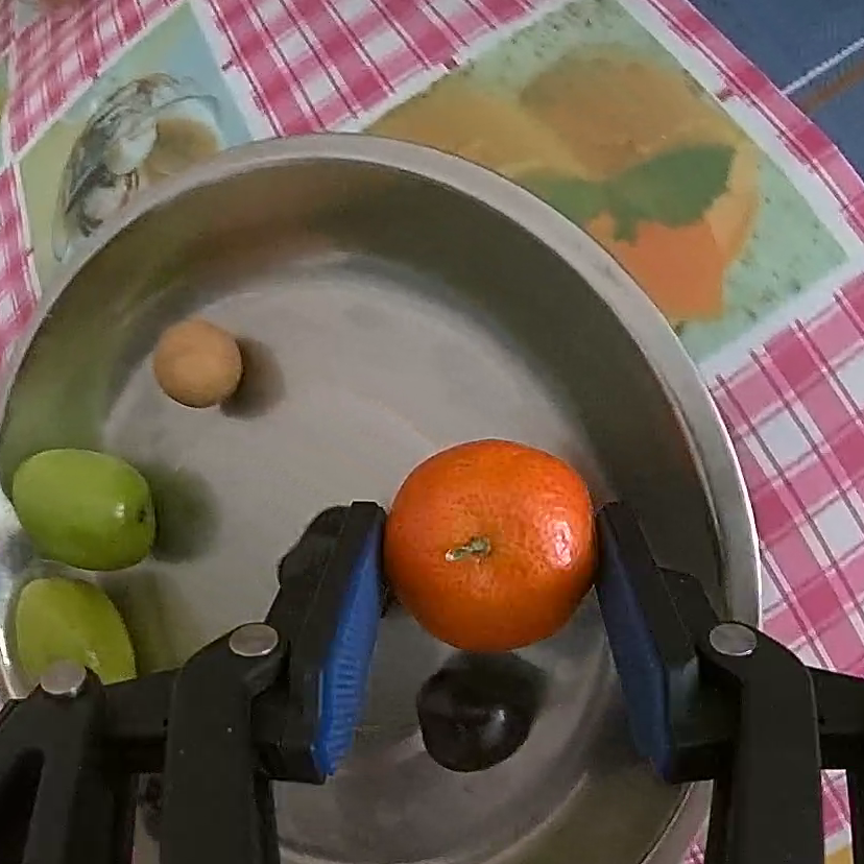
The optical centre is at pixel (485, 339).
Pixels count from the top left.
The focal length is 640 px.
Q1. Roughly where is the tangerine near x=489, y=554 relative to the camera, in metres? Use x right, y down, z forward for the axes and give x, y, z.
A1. 0.001, 0.032, 0.099

